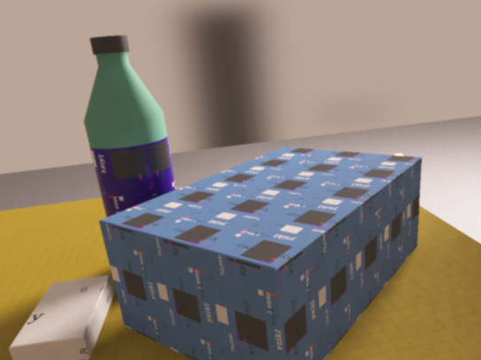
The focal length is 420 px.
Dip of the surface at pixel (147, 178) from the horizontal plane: 90 deg
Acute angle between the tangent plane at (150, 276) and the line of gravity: 0 deg
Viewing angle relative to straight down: 74 deg
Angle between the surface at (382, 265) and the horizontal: 90 deg
